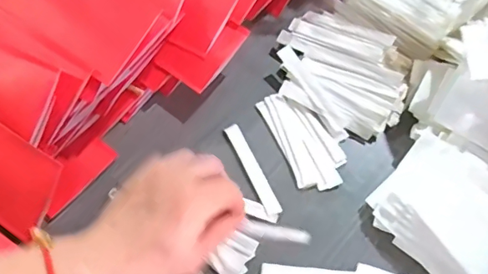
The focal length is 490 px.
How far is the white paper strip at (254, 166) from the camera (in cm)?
43.0
